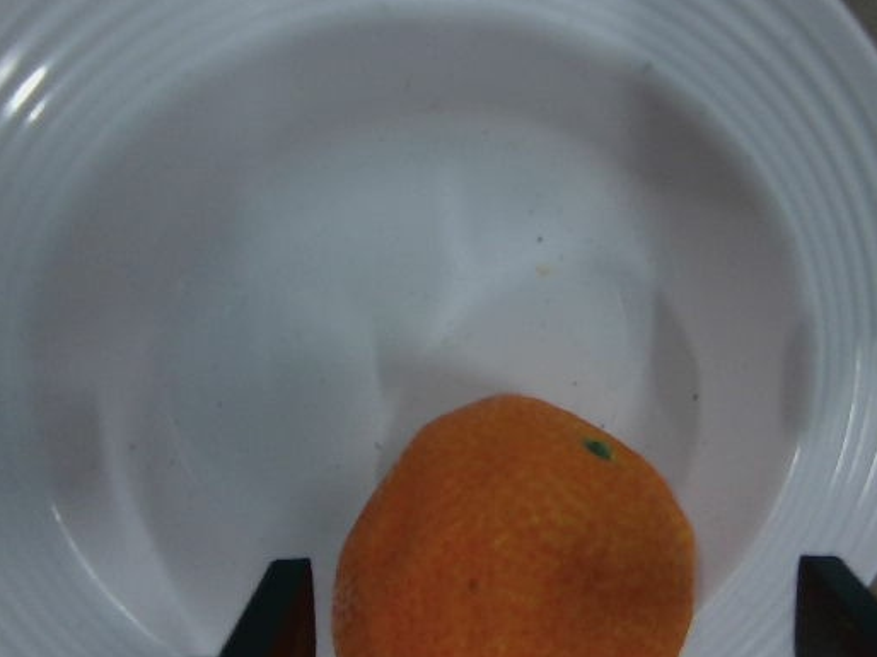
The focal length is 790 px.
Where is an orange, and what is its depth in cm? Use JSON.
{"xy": [517, 563], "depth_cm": 13.9}
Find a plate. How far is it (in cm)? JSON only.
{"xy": [313, 164], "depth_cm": 16.8}
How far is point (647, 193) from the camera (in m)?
0.17
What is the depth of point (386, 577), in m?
0.15
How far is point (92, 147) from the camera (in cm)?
14.1
